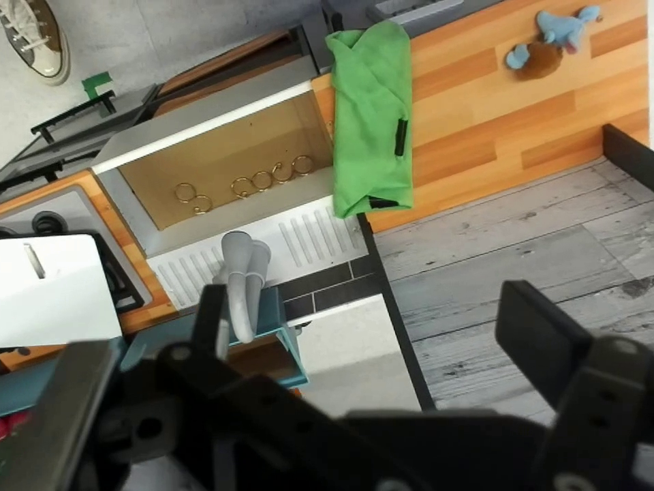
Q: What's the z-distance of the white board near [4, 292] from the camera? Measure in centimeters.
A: 72.4
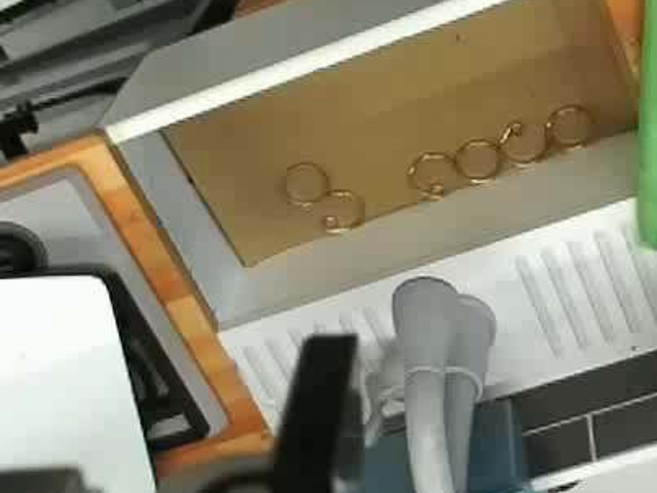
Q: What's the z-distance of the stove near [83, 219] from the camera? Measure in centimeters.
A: 80.8
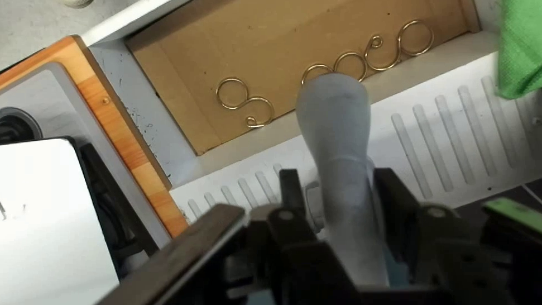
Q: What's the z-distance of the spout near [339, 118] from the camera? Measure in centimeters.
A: 19.2
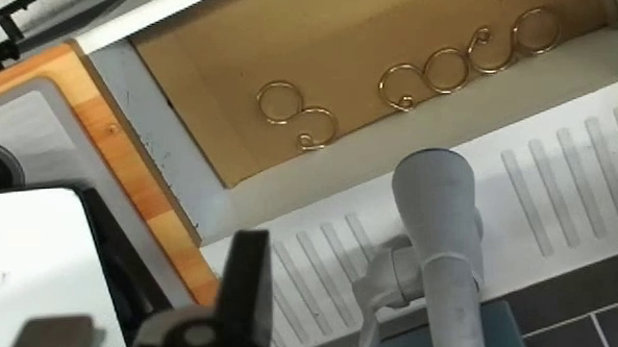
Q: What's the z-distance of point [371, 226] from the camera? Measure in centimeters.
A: 53.6
